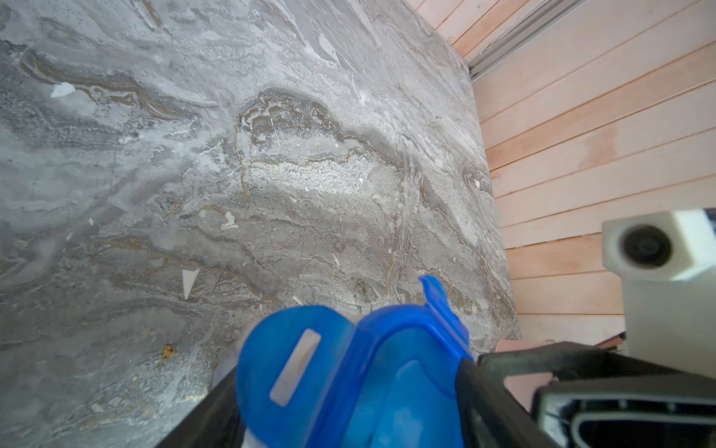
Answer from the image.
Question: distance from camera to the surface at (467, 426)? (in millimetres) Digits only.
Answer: 85

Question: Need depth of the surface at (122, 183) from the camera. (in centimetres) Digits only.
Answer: 16.1

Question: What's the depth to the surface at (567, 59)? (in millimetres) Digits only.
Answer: 512

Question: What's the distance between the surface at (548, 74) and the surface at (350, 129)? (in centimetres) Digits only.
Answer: 52.4

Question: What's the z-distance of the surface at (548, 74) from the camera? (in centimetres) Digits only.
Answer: 53.5

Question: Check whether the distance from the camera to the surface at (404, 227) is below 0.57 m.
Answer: yep

